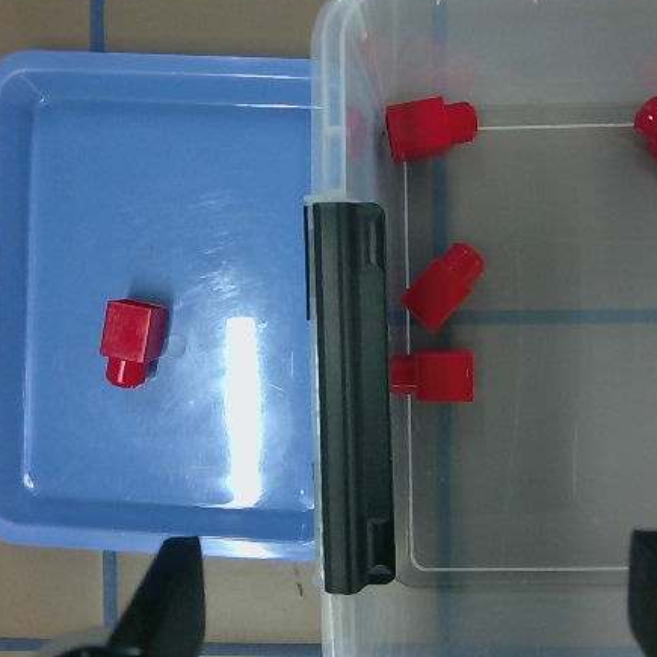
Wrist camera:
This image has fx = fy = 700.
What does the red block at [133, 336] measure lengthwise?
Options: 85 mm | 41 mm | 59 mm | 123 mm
59 mm
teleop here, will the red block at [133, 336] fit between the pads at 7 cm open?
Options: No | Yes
Yes
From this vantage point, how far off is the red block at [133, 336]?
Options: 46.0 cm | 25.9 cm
46.0 cm
